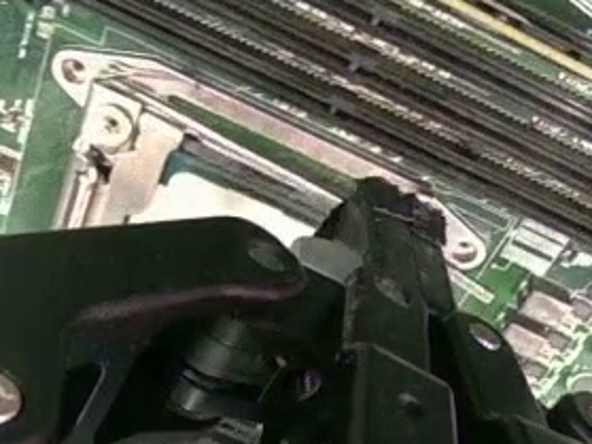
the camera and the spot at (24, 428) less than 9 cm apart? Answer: Yep
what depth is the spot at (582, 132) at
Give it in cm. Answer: About 16.8 cm.
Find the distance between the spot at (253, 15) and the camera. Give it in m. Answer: I'd say 0.170 m.
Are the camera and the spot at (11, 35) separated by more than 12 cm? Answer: Yep
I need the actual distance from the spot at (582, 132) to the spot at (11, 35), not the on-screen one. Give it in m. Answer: It's about 0.121 m.
